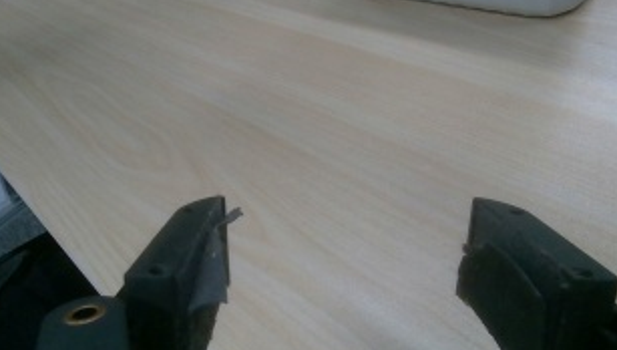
What's the camera depth reading for the surface at [529, 202] (cm)? Return JSON. -> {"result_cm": 17.1}
What's the camera depth reading for the surface at [404, 113] (cm)? Return JSON. -> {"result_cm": 22.0}
What's the camera depth reading for the surface at [364, 348] (cm)? Return JSON. -> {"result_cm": 14.6}
